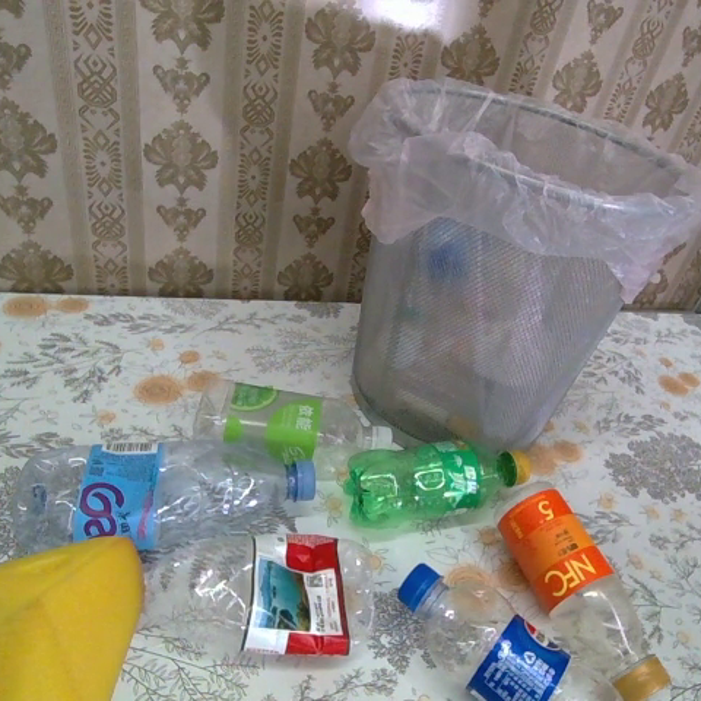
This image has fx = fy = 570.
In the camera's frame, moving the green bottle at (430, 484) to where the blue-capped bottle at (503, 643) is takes 4.1cm right, 7.4cm down and 10.1cm back.
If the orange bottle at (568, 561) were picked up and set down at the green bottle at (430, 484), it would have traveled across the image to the left.
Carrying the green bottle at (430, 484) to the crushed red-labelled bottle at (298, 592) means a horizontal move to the left in the frame.
